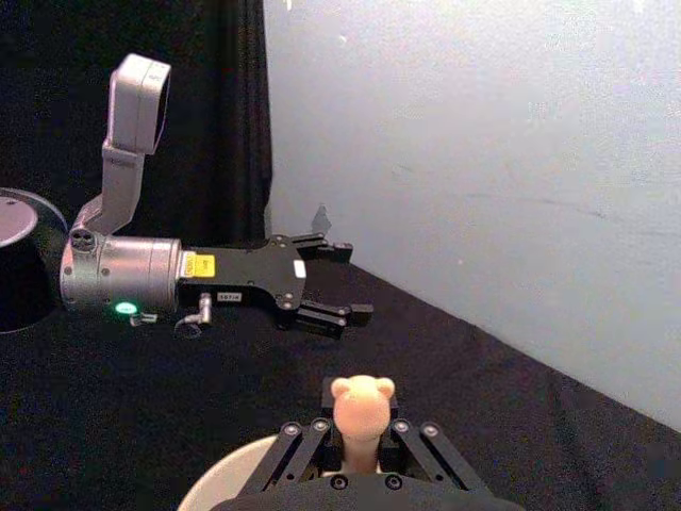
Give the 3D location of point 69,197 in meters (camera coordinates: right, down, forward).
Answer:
(-0.525, -0.114, 0.814)

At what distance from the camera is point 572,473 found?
324 millimetres

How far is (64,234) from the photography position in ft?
1.007

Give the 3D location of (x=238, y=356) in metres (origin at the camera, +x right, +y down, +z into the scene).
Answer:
(-0.108, 0.109, 0.455)

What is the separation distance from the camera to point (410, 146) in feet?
1.974

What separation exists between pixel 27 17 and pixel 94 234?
68.8 cm

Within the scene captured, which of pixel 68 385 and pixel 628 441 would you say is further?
pixel 68 385

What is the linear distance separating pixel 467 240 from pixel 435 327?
0.396 feet

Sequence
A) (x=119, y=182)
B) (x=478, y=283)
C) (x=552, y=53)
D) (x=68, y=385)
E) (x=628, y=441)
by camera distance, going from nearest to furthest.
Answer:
(x=119, y=182) → (x=628, y=441) → (x=68, y=385) → (x=552, y=53) → (x=478, y=283)

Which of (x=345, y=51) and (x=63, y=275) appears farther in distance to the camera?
(x=345, y=51)

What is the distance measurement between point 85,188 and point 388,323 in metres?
0.667

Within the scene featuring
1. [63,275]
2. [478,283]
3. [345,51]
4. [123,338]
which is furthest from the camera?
[345,51]

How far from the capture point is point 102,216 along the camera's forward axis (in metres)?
0.267

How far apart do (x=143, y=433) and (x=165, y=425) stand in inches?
0.70

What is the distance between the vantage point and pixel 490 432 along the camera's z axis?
36.4 centimetres

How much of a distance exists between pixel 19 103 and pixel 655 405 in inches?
40.01

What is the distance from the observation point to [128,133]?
0.226 metres

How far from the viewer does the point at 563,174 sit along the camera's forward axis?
1.423ft

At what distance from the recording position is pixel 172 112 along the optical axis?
86.6 cm

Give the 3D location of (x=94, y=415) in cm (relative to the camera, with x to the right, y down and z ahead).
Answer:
(-20.8, 13.7, 35.5)

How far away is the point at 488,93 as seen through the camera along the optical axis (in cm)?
48.7

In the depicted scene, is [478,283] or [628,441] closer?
[628,441]

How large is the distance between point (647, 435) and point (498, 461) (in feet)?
0.489
